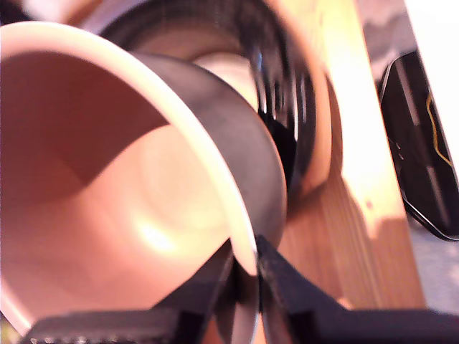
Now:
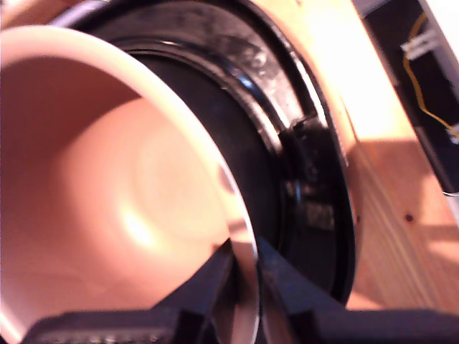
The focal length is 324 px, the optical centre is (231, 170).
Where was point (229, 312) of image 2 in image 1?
on the gripper
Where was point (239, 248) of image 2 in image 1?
moved
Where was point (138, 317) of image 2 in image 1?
on the gripper
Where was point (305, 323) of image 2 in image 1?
on the gripper
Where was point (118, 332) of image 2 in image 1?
on the gripper
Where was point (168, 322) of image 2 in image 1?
on the gripper
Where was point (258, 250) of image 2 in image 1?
on the gripper
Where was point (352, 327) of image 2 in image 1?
on the gripper
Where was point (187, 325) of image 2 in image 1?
on the gripper
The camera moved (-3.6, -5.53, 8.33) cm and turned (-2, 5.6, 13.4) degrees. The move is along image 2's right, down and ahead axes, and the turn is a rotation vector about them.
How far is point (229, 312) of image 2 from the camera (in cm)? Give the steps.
Same point in image 1: it moves with the camera, so can't triangulate
Depth by eye: about 10.6 cm
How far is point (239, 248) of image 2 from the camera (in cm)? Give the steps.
Same point in image 1: it moved, so can't triangulate
Depth by eye: about 10.9 cm
